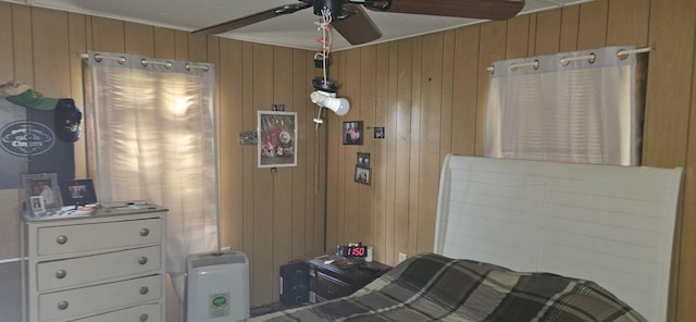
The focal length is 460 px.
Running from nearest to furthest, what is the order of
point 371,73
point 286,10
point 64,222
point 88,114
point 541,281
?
point 286,10, point 541,281, point 64,222, point 88,114, point 371,73

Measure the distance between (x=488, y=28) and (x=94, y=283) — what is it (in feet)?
9.25

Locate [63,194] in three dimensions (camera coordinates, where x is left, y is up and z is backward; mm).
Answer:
(1763, -206, -2838)

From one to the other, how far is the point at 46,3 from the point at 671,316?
3.76m

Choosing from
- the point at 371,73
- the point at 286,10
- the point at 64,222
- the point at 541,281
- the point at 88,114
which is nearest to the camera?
the point at 286,10

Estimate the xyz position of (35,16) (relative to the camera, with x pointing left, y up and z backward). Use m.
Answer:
(1.89, 0.87, -2.77)

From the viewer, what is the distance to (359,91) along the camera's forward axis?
383 centimetres

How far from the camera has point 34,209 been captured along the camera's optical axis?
8.54ft

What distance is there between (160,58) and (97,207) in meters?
1.12

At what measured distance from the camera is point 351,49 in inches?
153

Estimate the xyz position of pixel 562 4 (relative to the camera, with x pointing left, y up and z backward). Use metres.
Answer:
(-1.16, 0.84, -2.47)

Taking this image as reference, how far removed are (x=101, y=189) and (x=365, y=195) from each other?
1.94 meters

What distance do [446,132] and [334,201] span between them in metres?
1.43

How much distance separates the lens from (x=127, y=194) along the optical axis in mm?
3111

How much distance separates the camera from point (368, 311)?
208cm

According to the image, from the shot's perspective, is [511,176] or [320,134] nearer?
[511,176]

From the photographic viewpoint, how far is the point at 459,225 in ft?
9.28

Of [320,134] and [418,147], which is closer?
[418,147]

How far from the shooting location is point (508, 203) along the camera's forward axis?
8.41ft

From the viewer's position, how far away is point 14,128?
2.74 m

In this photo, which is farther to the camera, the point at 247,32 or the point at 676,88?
the point at 247,32

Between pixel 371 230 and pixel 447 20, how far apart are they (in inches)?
69.6

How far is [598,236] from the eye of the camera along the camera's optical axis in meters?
2.19
